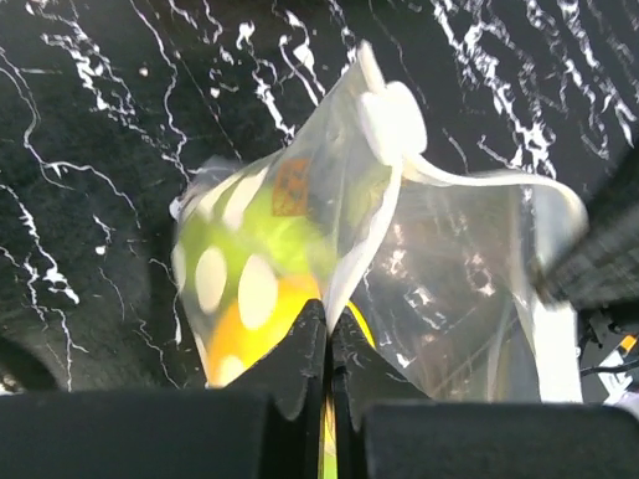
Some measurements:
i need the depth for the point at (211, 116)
35.3 centimeters.

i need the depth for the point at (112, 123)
32.8 centimeters.

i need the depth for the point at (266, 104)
36.9 centimeters.

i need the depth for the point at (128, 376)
31.6 centimeters.

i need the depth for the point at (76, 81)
32.3 centimeters.

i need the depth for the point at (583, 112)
49.2 centimeters.

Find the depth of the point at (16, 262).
30.1 centimeters.

